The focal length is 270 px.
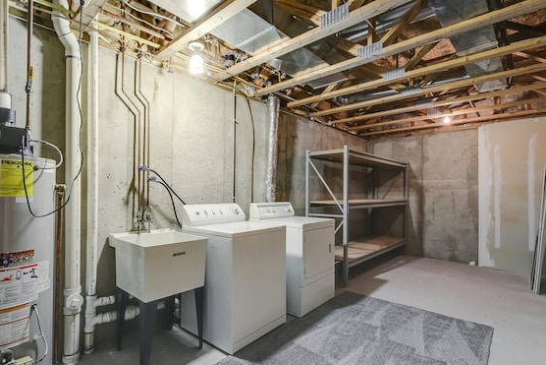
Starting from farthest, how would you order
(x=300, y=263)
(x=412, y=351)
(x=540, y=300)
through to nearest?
(x=540, y=300)
(x=300, y=263)
(x=412, y=351)

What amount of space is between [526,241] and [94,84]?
5974 millimetres

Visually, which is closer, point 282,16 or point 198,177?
point 282,16

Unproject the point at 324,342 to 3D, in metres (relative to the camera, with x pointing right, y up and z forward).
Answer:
(0.41, -1.28, 2.14)

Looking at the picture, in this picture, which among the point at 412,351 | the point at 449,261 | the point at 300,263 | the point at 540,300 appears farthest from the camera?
the point at 449,261

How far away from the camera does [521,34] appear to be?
2.51m

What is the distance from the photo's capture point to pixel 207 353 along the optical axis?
6.49 ft

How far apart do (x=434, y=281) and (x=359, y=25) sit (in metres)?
3.33

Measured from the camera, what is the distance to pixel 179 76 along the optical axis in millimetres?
2627

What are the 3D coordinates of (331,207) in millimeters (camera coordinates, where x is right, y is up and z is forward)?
(984, -422, 4633)

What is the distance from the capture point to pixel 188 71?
2673 mm

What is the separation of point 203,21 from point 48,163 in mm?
1362

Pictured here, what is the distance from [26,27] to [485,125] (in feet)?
19.6

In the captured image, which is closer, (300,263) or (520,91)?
(300,263)

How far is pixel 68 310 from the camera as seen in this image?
181cm

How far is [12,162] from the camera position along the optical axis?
4.09ft

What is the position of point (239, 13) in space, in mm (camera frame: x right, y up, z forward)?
(-240, 1174, 1928)

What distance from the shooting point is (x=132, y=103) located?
228 centimetres

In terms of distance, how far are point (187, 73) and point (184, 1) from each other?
36.1 inches

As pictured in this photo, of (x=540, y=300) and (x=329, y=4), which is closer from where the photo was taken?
(x=329, y=4)

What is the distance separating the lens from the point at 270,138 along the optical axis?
11.2 ft

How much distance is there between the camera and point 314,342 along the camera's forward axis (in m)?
2.15

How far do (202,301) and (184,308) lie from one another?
41 cm
